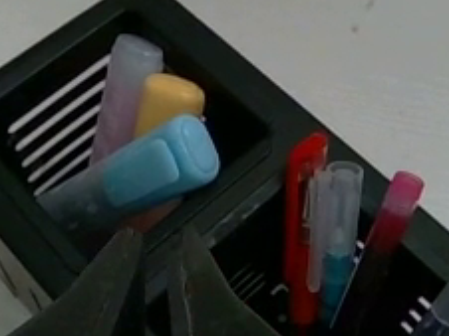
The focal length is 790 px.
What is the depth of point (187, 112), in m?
0.279
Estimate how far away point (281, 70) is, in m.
0.438
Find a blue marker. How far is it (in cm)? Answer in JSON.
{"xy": [171, 162], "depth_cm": 24.6}
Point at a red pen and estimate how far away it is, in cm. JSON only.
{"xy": [308, 158], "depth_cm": 24.7}
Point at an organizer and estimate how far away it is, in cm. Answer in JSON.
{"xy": [8, 138], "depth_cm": 29.0}
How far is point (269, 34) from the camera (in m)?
0.451
